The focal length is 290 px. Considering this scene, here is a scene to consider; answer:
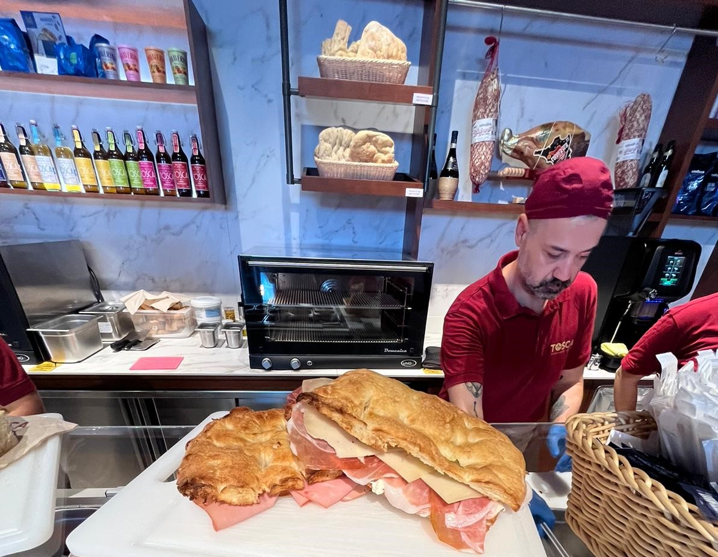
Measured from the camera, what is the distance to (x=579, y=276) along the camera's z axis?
3.67ft

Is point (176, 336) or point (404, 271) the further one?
point (176, 336)

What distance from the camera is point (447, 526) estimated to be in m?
0.47

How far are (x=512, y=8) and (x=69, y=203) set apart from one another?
2.69 meters

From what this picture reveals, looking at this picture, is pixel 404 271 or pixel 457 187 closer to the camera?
pixel 404 271

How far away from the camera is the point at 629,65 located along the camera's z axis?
1.69 meters

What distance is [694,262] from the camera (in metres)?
1.42

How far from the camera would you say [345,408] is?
0.49m

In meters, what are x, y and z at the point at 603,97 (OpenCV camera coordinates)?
(1.48, -1.09, 1.73)

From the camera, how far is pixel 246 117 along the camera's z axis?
1.72 metres

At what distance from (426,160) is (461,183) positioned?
50cm

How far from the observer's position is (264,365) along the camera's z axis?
4.70 feet

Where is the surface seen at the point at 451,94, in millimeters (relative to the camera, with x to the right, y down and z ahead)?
(548, -1093, 1700)

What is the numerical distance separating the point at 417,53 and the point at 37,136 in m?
2.13

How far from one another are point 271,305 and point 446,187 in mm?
1142

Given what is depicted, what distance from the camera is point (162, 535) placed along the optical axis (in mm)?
455

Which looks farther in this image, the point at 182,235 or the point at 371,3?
the point at 182,235

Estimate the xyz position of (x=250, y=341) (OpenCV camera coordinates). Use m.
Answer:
(-0.54, 0.31, 1.41)

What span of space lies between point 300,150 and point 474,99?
106 centimetres

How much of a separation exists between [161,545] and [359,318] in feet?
3.89

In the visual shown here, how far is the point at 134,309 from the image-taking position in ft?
5.39
